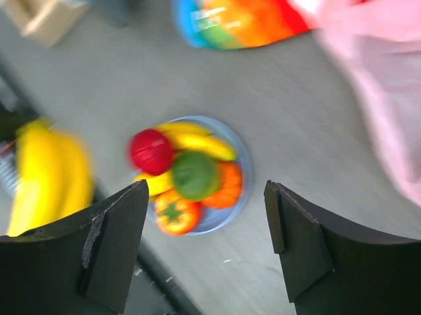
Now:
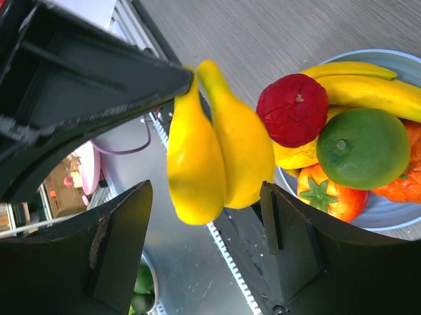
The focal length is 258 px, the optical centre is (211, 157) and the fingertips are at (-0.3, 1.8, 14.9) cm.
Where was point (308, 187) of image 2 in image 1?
[165, 206]
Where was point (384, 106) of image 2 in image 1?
[203, 150]
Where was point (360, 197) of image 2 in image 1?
[197, 208]
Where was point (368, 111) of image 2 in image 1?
[196, 153]
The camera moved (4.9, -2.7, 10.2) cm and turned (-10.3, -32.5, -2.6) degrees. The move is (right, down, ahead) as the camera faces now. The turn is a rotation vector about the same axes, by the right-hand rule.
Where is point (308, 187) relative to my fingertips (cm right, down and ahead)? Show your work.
Match in image 1: (165, 206)
Lens distortion: small
Corrected for the turn = (165, 206) rotated by (10.3, 32.5, 2.6) degrees = (316, 161)
Parallax in y = 161 - 187 = -26 px
Pixels from centre = 161 - 157 = 4 px
Depth = (focal length * move down - pixels from centre * move ahead) / parallax = (258 * (-2.7) - 4 * 10.2) / (-26) = (-696.6 - 40.8) / (-26) = -737.4 / (-26) = 28.4 cm
Right of the camera = (x - centre x) * depth / focal length = (308 - 211) * 28.4 / 258 = 10.7 cm
Down from the camera = (y - centre y) * depth / focal length = (187 - 157) * 28.4 / 258 = 3.3 cm
From the fingertips = (right, down, depth) - fingertips = (10.7, 3.3, 28.4) - (-0.3, 1.8, 14.9) = (11.0, 1.5, 13.5) cm
Would the fingertips close on that exact spot? no
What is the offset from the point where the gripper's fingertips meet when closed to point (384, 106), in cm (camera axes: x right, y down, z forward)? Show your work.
Match in image 1: (203, 150)
Lens distortion: small, but the point shifts too little to triangulate reliably
Depth ≈ 22.3 cm
Right of the camera = (x - centre x) * depth / focal length = (384 - 211) * 22.3 / 258 = 15.0 cm
Down from the camera = (y - centre y) * depth / focal length = (106 - 157) * 22.3 / 258 = -4.4 cm
From the fingertips = (right, down, depth) - fingertips = (15.0, -4.4, 22.3) - (-0.3, 1.8, 14.9) = (15.3, -6.2, 7.4) cm
Would the fingertips close on that exact spot? no
